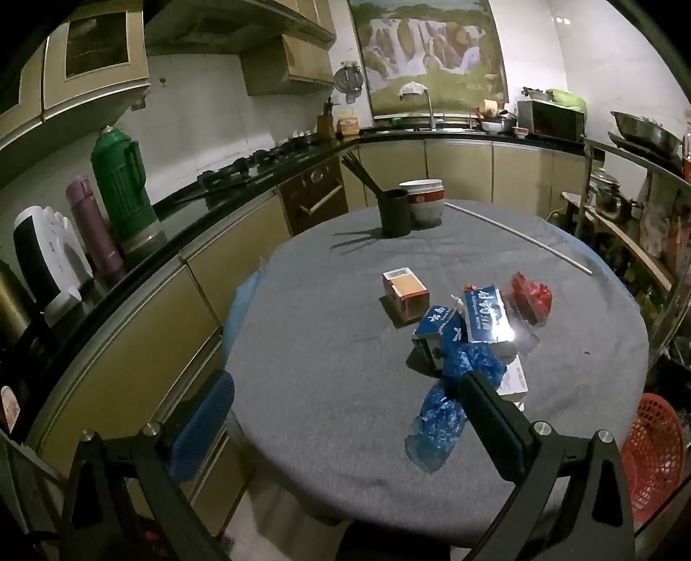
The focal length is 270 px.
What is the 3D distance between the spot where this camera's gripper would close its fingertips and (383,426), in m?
0.19

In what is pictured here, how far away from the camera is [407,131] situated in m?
1.46

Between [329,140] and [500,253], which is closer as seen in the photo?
[500,253]

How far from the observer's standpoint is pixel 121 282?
1.150ft

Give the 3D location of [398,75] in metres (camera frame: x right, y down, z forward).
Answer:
(0.421, -1.718, 1.503)

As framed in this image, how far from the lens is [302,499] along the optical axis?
23.8 centimetres

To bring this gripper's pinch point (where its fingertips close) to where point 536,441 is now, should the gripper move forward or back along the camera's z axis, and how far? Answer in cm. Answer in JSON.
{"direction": "back", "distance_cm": 7.4}

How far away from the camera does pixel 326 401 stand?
0.31 meters

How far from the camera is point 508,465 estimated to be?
0.06 m

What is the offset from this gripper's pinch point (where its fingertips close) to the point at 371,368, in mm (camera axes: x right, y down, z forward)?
(36, 62, 212)

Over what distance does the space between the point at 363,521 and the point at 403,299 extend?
0.29 m

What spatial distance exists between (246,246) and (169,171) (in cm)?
69.3

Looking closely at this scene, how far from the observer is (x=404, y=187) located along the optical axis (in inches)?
24.12

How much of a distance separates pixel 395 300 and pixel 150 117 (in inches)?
48.80

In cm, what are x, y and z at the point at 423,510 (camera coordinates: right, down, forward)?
(7.7, 20.9, 18.6)

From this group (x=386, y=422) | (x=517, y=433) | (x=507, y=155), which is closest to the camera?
(x=517, y=433)

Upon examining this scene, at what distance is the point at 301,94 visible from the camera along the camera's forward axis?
5.588ft

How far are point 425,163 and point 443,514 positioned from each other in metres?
1.67

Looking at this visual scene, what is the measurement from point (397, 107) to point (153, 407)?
228.9cm

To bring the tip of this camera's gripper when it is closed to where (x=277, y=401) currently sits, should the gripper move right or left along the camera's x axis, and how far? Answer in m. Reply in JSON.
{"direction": "left", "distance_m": 0.088}

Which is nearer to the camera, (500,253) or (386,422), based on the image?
(386,422)

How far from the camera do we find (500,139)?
117.2 centimetres

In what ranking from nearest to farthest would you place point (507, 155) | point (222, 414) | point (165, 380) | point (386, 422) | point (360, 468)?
point (222, 414) → point (360, 468) → point (386, 422) → point (165, 380) → point (507, 155)

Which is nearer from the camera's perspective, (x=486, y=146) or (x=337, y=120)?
(x=486, y=146)

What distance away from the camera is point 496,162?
4.151ft

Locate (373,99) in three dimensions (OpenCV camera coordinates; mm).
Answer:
(233, -1574, 1693)

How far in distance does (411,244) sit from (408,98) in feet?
5.32
